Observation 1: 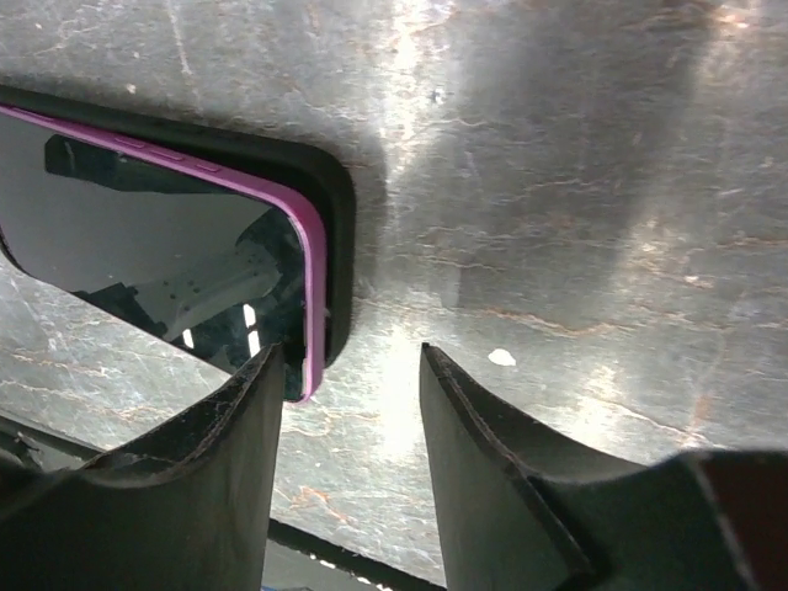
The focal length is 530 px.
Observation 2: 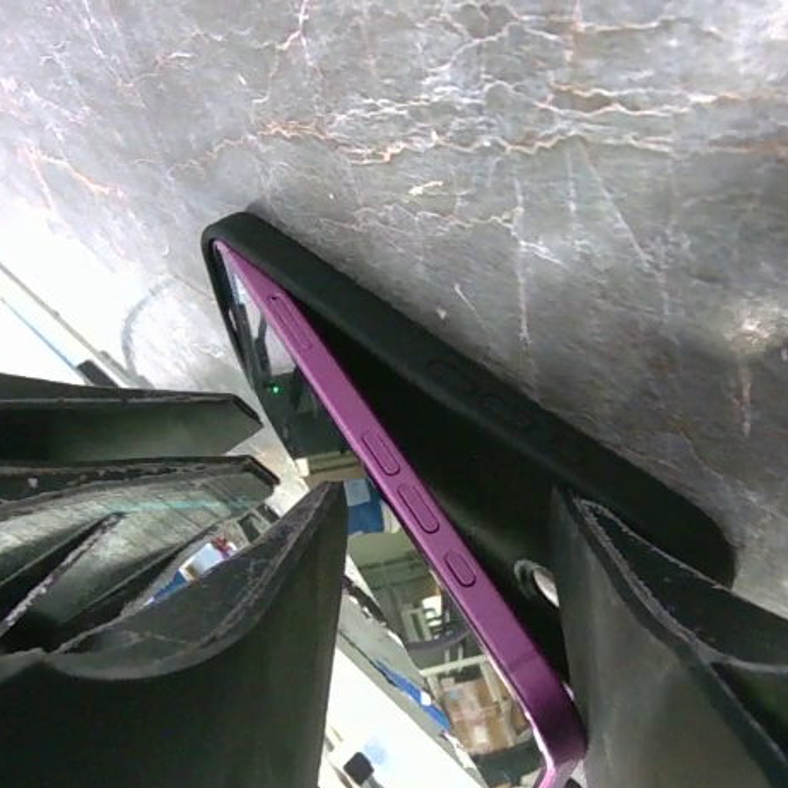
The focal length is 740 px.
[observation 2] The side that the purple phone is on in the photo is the right.
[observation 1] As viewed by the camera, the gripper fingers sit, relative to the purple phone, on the right.
